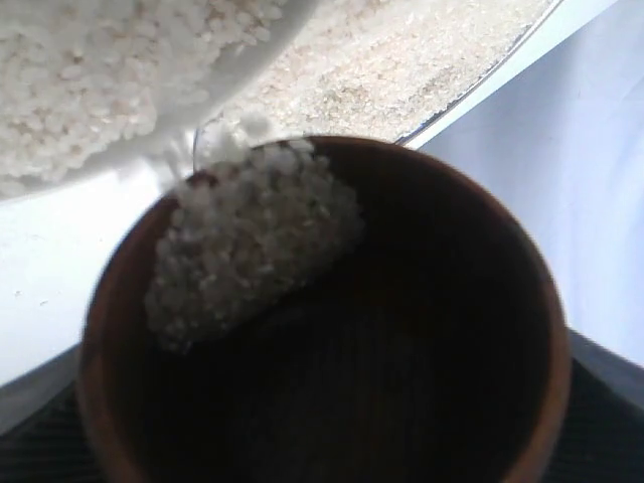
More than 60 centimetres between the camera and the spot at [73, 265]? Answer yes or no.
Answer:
No
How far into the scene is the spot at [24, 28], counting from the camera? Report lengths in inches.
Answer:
Depth: 3.6 inches.
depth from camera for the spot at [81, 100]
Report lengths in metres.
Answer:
Approximately 0.107 metres.
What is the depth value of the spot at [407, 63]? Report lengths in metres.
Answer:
Approximately 0.257 metres.
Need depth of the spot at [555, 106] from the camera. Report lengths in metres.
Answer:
The camera is 0.705 metres from the spot at [555, 106].
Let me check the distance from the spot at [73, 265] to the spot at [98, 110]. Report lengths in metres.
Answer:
Roughly 0.212 metres.
